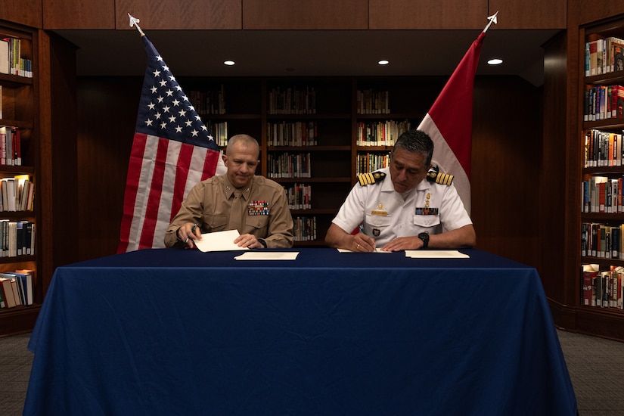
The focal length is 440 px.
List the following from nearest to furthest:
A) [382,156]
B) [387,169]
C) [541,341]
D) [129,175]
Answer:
1. [541,341]
2. [387,169]
3. [129,175]
4. [382,156]

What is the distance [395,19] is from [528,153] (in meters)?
2.49

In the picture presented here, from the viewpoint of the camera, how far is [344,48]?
12.6ft

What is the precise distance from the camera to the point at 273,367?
4.40 ft

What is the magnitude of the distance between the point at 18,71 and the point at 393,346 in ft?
11.3

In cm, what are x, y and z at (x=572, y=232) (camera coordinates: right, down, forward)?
(199, 19, 334)

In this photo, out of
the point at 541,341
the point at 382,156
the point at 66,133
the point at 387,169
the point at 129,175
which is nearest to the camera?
the point at 541,341

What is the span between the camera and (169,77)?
3.03 m

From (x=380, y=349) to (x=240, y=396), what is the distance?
1.48ft

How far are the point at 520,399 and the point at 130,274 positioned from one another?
49.5 inches

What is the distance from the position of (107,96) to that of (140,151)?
7.80ft

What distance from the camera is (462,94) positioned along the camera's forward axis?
3.07m

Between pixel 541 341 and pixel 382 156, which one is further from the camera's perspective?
pixel 382 156

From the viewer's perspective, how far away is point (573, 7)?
129 inches

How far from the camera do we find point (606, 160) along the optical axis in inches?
126

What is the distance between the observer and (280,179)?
493 centimetres

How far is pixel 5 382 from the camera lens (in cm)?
238

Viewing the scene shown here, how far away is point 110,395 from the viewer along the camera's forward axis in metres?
1.36

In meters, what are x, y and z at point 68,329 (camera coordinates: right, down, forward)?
(-0.76, 0.38, 1.37)

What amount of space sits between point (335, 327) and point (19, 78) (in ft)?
10.7

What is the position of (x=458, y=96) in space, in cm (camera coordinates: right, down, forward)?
(103, -79, 308)

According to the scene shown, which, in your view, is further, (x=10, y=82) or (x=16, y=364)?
(x=10, y=82)

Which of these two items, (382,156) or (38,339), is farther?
(382,156)
